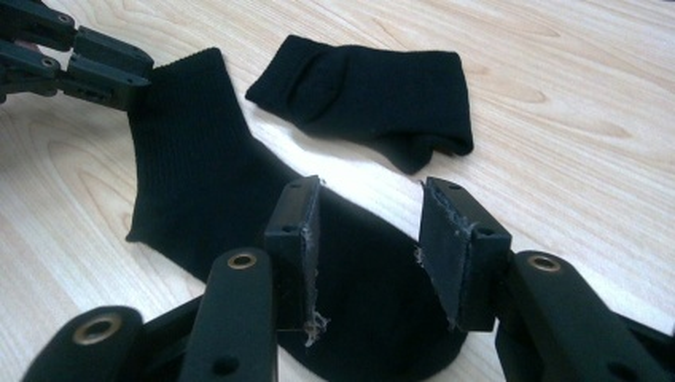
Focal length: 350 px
Query: Pick the farther one: the spot at column 139, row 258 or the spot at column 245, row 115.
A: the spot at column 245, row 115 B: the spot at column 139, row 258
Result: A
Query: Pick the farther one: the spot at column 45, row 363 or the spot at column 147, row 220.
A: the spot at column 147, row 220 B: the spot at column 45, row 363
Result: A
Query: Quick one: depth of the spot at column 118, row 298?
A: 46 millimeters B: 180 millimeters C: 23 millimeters D: 91 millimeters
Result: B
Query: how far is the spot at column 479, row 169 from the spot at column 639, row 258 in real life
A: 129 millimeters B: 89 millimeters C: 188 millimeters D: 61 millimeters
Result: B
Query: Please report the distance between the lens and the spot at column 479, row 169.
A: 123 millimeters B: 565 millimeters C: 340 millimeters D: 204 millimeters
Result: D
Query: Give me the depth of the spot at column 639, row 258.
A: 375 millimeters B: 175 millimeters C: 81 millimeters
Result: B
